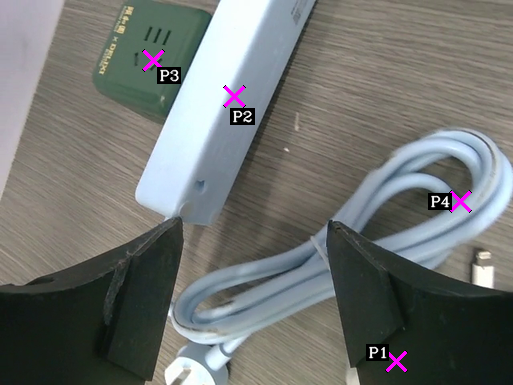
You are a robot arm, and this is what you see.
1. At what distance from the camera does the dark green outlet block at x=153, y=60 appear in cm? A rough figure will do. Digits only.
15
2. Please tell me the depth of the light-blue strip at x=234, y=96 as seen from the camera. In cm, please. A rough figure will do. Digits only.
15
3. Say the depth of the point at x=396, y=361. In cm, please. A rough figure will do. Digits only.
8
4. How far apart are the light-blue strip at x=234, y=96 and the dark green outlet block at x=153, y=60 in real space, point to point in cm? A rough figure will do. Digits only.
4
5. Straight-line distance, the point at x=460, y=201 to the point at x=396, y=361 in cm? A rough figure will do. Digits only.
9
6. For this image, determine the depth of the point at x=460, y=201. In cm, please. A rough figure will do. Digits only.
14
